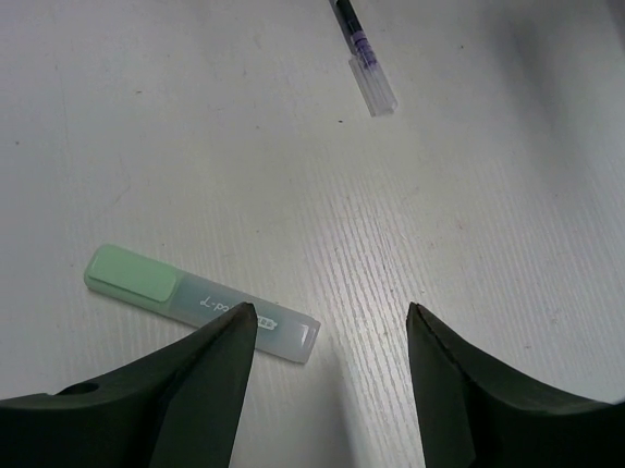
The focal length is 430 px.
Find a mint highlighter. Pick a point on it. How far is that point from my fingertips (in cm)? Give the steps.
Where the fingertips would meet: at (330, 315), depth ≈ 14.9 cm
Mint highlighter: at (122, 274), depth ≈ 20.2 cm
Ahead = object depth - fingertip depth = 20.2 - 14.9 = 5.3 cm
Right of the fingertips ≈ -10.2 cm
Down from the fingertips ≈ -1.3 cm
Distance = sqrt(ahead^2 + right^2 + down^2) = sqrt(5.3^2 + (-10.2)^2 + (-1.3)^2) = 11.6 cm
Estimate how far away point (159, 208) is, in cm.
22.8
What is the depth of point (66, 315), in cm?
20.8
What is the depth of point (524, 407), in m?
0.064
